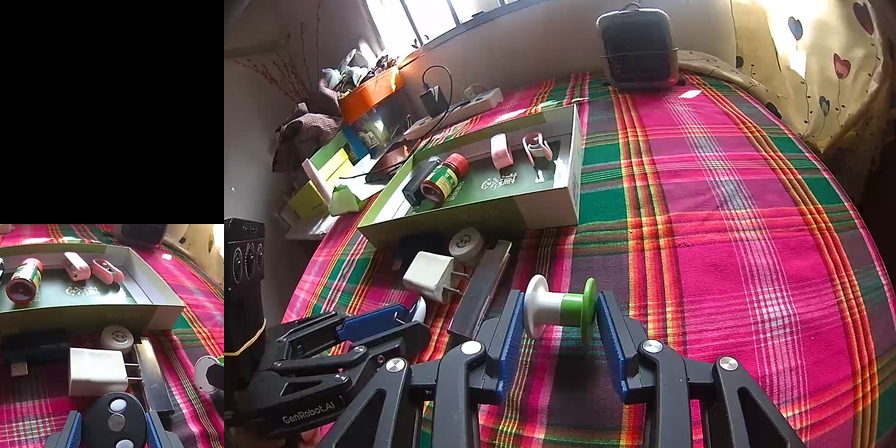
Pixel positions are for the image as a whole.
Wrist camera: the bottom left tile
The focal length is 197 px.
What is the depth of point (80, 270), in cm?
21.1
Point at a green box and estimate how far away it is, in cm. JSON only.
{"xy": [48, 327], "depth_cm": 14.9}
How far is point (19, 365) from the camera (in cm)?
12.9
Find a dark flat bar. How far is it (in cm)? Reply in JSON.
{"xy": [152, 372], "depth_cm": 15.7}
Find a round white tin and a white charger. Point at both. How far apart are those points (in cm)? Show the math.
Round white tin: at (117, 339), depth ≈ 15.7 cm
White charger: at (96, 377), depth ≈ 12.9 cm
Offset in the image plane ≈ 3.2 cm
Depth offset = 15.7 - 12.9 = 2.8 cm
Distance = sqrt(offset in the image plane^2 + depth offset^2) = sqrt(3.2^2 + 2.8^2) = 4.3 cm
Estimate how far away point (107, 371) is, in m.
0.134
